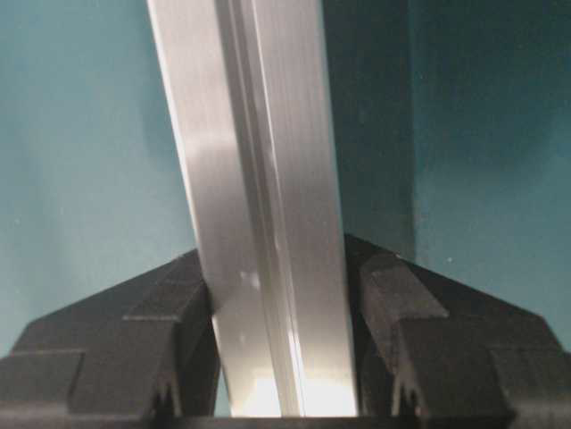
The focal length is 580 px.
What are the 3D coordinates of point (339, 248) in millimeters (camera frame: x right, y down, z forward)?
(11, 5, 115)

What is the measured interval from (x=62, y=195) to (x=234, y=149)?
9.6 centimetres

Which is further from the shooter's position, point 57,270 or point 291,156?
point 57,270

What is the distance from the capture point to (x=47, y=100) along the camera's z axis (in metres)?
0.169

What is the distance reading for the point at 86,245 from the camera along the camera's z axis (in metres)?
0.191

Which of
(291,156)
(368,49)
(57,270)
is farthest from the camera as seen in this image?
(57,270)

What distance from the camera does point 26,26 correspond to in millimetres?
160

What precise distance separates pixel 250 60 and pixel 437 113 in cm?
8.0

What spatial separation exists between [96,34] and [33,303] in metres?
0.096

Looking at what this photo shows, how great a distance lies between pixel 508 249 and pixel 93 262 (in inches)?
5.39

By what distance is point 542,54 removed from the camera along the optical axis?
161 millimetres

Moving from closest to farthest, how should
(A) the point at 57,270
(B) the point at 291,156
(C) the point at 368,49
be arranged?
(B) the point at 291,156
(C) the point at 368,49
(A) the point at 57,270

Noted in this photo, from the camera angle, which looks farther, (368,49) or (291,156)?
(368,49)

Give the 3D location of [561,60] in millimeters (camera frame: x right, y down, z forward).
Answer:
(78, -45, 161)

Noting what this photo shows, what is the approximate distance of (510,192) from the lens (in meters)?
0.179

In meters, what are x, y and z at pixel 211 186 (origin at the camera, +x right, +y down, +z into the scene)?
(-0.014, -0.007, 0.111)

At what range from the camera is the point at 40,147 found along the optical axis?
176 millimetres

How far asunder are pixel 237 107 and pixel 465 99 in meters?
0.086

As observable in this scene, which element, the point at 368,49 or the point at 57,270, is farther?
the point at 57,270

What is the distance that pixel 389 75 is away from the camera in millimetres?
164

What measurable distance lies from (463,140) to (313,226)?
0.260ft

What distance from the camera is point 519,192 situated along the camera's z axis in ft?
0.587

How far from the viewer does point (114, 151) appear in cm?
17.6
